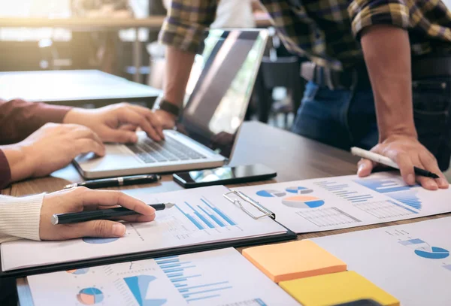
Looking at this photo, what's the depth of the laptop @ (198, 115)?
122.8 cm

Estimate depth: the black pen @ (101, 213).
81.4 cm

Farther one, the orange sticky note @ (293, 260) or the smartphone @ (224, 176)?
the smartphone

For this image, determine the depth of the laptop keyboard @ (163, 151).
113.7 cm

i need the depth for point (284, 201)
92.2 cm

Tell me the distance from the camera to point (374, 43).
109.1 cm

how far away is point (184, 161) from the camera in this shot
107.9 cm

Depth to point (341, 221), please.
86.0 cm

